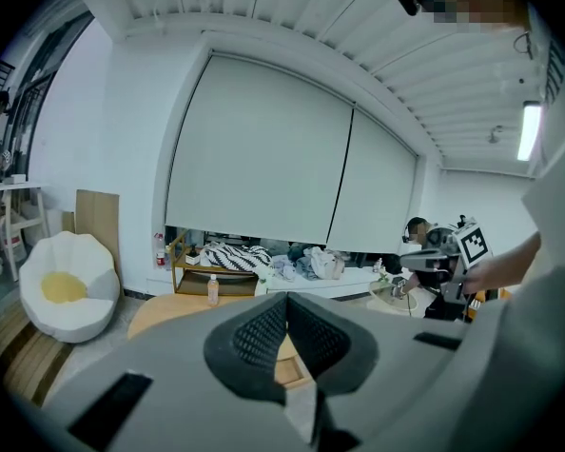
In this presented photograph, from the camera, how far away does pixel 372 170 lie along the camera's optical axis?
68.80 inches

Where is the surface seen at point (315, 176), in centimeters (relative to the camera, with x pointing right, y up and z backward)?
(36.1, 54.7, -151.0)

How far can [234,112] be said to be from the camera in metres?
1.113

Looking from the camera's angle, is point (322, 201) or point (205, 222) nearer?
point (205, 222)

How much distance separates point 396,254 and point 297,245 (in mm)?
1954

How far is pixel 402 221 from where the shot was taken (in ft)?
7.329

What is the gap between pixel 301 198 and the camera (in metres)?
1.516

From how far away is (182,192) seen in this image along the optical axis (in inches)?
45.18

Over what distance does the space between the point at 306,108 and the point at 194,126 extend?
1168 mm

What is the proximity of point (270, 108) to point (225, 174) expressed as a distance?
0.815 metres

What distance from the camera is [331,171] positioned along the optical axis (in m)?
1.557

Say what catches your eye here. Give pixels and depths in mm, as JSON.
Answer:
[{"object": "bottle", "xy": [213, 289], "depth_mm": 773}]

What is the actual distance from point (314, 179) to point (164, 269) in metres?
1.751

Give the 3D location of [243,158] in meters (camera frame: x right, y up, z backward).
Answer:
(-0.363, 0.631, -1.248)

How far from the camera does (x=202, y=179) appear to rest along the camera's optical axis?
1.179 m

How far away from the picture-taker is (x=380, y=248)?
7.068 ft

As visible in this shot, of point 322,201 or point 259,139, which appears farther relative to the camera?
point 322,201
